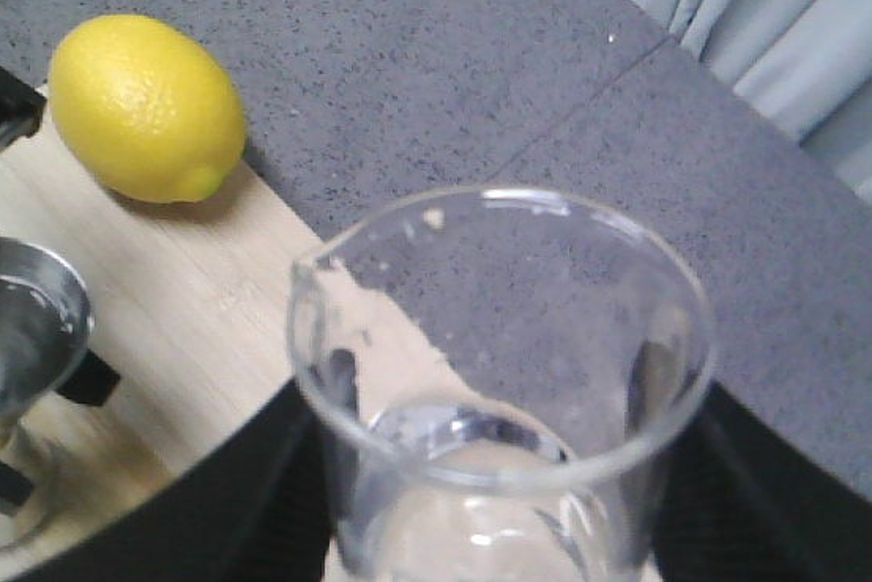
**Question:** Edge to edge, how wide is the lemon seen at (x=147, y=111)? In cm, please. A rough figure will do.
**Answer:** About 8 cm across.

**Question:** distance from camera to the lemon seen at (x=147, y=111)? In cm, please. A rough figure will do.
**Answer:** It's 28 cm away.

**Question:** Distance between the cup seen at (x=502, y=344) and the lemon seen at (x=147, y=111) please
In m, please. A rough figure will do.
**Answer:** The distance is about 0.21 m.

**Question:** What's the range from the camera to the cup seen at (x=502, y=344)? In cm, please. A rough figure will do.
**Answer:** It's roughly 12 cm from the lens.

